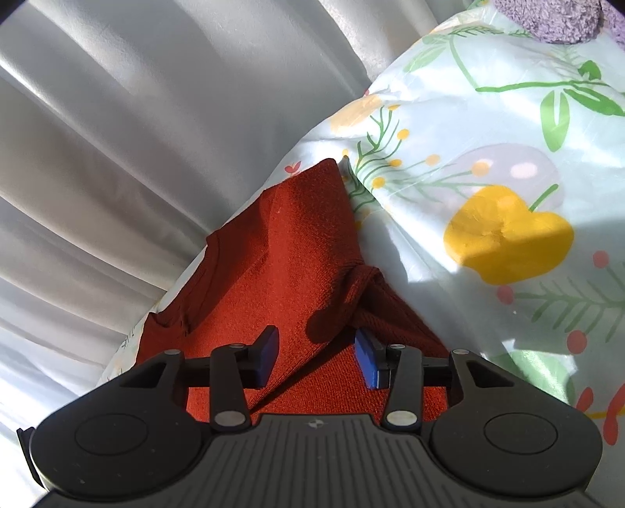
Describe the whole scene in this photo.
A black gripper with two fingers reaches in from the bottom of the view, over a folded piece of rust-red cloth. The cloth lies on a pale fabric printed with flowers, leaves and berries, with shiny silver-grey fabric on the left. A bit of something fuzzy and purple shows in the top right corner.
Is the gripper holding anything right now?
The gripper's fingers are open and don't appear to be holding anything.
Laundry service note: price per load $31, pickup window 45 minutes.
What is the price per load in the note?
$31
Work out which of the floral-print bedsheet at (488, 156) and the spot at (145, 79) is closer to the camera.
the floral-print bedsheet at (488, 156)
What's the camera depth reading for the spot at (445, 364)?
0.086 m
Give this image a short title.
Gripper over folded red cloth
